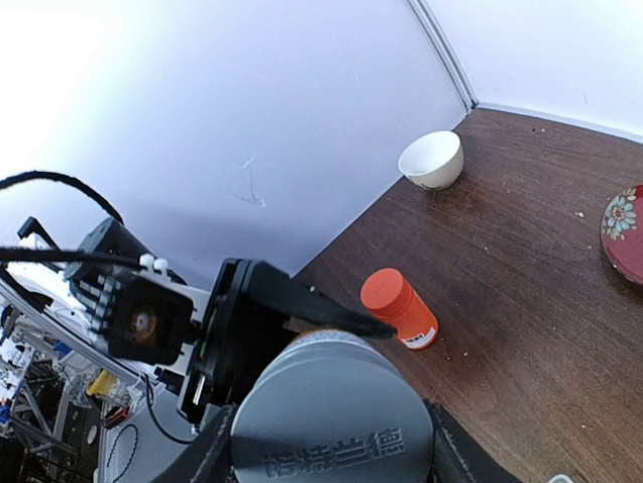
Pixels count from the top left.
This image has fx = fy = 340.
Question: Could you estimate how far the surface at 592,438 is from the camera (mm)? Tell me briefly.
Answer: Roughly 207 millimeters.

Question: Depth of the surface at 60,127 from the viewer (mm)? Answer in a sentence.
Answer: The surface at 60,127 sits about 448 millimeters away.

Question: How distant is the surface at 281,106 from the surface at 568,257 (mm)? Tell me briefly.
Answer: Looks like 519 millimeters.

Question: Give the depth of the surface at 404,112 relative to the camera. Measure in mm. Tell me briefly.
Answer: About 677 millimeters from the camera.

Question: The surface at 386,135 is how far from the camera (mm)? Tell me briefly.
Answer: 684 millimeters, roughly.

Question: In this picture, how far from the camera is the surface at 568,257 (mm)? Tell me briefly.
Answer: 338 millimeters or so.

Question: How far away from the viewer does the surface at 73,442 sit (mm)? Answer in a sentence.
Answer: I'd say 2490 millimeters.

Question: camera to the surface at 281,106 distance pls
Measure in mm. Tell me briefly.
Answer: Depth: 587 millimeters.

